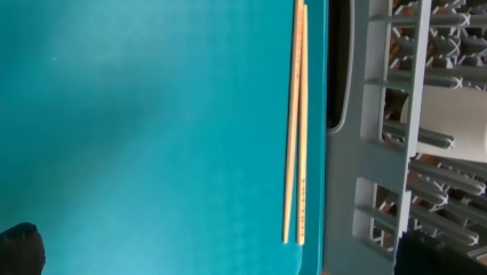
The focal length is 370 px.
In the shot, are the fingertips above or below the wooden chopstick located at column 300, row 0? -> below
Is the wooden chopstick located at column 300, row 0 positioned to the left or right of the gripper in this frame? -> right
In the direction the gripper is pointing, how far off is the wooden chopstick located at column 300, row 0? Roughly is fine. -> around 28 cm
